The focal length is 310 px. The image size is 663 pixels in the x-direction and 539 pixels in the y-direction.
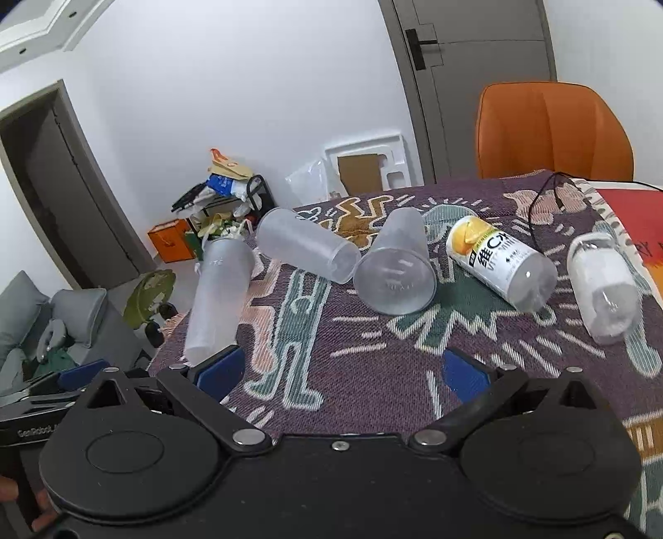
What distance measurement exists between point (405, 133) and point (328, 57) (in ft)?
1.982

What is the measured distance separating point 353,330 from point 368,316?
2.4 cm

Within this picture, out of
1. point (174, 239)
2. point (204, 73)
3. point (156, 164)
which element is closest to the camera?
point (204, 73)

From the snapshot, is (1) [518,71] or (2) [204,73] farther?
(2) [204,73]

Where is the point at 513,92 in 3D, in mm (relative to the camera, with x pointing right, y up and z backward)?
(435, 459, -591)

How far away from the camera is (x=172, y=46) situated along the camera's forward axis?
1.340 meters

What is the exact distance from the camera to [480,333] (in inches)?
11.00

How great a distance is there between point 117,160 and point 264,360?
2.531 m

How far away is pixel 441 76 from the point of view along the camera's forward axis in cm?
128.7

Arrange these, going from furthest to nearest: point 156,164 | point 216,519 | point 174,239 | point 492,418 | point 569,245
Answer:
point 174,239 > point 156,164 > point 569,245 > point 492,418 > point 216,519

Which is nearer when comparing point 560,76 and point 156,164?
point 560,76

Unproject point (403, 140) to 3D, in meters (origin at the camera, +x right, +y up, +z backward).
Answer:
(0.348, 0.741, -1.574)

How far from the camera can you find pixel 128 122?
1.688 meters

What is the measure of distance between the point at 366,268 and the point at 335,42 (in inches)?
61.70

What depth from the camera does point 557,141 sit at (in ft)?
1.981

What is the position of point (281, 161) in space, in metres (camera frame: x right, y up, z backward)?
(-0.366, 0.703, -1.814)

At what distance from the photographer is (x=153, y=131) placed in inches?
68.80

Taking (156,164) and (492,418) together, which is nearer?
(492,418)

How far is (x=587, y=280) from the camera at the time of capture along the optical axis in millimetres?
220

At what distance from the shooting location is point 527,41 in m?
1.017

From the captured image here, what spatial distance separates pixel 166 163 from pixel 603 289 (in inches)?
95.92

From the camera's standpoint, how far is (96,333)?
44.86 inches

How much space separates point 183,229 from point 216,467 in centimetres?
248.1
